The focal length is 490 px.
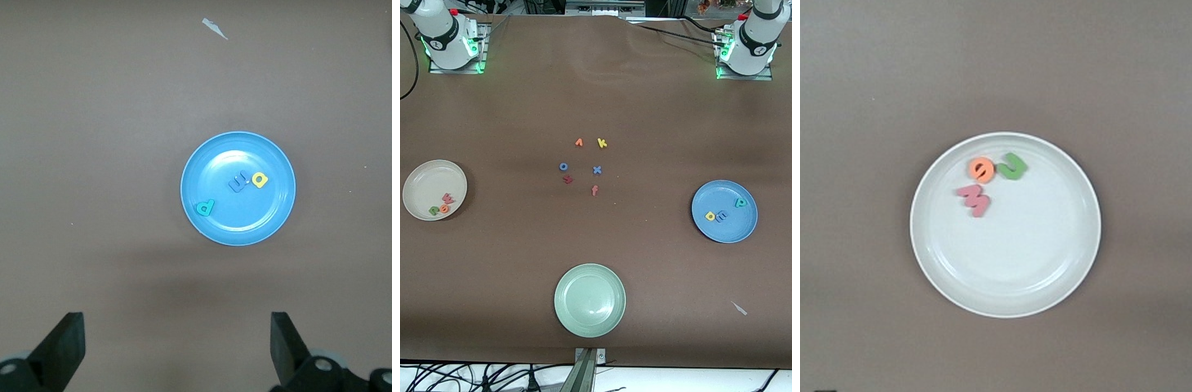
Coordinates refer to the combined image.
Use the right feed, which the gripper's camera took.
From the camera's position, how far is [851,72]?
517 millimetres

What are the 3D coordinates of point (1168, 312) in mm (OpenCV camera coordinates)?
(196, 133, 538)

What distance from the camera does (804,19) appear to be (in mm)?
511

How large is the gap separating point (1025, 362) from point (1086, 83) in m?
0.32

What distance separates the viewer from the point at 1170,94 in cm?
50.0

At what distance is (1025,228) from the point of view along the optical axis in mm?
528

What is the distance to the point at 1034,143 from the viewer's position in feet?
1.64

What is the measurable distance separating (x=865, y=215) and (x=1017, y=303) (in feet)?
0.63

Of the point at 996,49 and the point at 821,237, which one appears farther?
the point at 821,237

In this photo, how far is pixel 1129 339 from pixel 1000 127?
0.28 metres

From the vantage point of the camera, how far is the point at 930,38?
0.51 meters

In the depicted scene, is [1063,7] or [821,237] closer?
[1063,7]

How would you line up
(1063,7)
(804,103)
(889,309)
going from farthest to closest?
(889,309) > (804,103) > (1063,7)

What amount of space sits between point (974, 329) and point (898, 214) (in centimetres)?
15.8

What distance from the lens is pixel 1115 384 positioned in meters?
0.56

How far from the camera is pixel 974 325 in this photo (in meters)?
0.56

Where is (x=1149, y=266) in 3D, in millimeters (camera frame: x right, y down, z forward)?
(170, 78, 531)
